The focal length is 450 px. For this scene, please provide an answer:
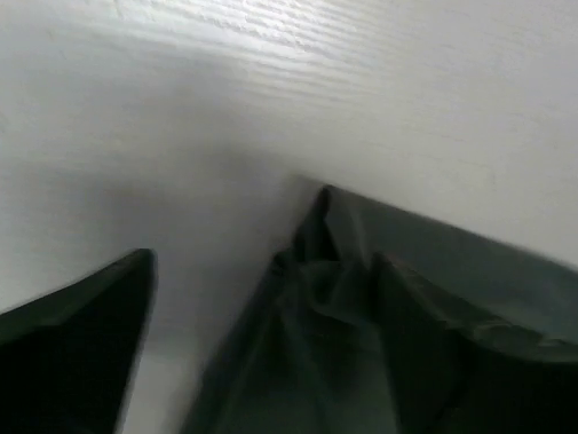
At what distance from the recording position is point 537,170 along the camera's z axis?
0.214m

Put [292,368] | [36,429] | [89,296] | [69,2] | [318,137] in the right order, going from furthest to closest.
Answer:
[292,368] → [318,137] → [69,2] → [89,296] → [36,429]

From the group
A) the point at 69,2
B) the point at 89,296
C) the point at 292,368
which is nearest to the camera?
the point at 89,296

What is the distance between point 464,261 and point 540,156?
0.061 metres

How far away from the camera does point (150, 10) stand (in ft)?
0.534

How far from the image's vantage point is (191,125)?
0.179m

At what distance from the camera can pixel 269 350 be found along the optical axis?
21.3cm

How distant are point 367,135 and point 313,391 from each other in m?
0.124

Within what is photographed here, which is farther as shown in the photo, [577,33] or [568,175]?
[568,175]

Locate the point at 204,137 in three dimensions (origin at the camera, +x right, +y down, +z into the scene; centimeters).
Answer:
(-3.4, -3.2, 18.1)

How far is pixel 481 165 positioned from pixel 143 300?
159mm

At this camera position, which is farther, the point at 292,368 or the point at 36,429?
the point at 292,368

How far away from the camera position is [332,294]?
0.188m

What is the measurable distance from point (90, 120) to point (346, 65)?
0.340 feet

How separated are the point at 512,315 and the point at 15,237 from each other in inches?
9.33

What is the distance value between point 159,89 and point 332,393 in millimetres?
161

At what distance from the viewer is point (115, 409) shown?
0.116 m

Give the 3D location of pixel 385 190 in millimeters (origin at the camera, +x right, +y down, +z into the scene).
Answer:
(43, -12, 204)

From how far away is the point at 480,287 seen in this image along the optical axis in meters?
0.225

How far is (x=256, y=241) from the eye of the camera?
200mm

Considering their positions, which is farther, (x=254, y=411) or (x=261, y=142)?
(x=254, y=411)

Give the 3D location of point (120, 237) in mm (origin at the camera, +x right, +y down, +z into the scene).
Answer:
(-71, 9, 188)

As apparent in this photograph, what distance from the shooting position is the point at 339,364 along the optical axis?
8.55 inches
